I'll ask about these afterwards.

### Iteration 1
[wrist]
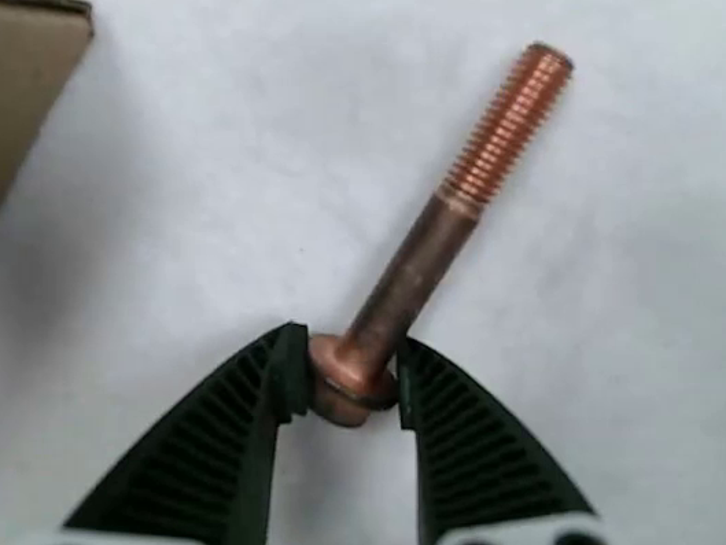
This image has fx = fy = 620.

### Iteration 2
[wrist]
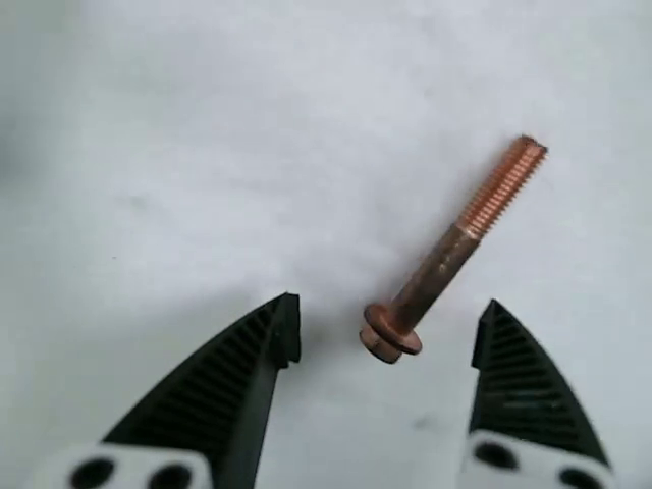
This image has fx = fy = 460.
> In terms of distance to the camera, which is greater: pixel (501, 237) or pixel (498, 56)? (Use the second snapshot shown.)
Pixel (501, 237).
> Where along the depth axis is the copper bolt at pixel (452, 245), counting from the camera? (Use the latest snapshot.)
5.5 inches.
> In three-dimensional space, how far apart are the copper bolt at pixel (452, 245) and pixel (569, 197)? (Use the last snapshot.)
1.5 inches.
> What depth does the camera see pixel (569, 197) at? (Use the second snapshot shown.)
5.5 inches.
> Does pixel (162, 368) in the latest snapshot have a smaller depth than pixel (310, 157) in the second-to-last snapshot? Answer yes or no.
No.
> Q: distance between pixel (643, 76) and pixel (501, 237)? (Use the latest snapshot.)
2.3 inches.
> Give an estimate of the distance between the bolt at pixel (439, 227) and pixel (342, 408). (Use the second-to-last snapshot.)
1.6 inches.
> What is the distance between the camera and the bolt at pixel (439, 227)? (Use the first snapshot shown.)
4.6 inches.
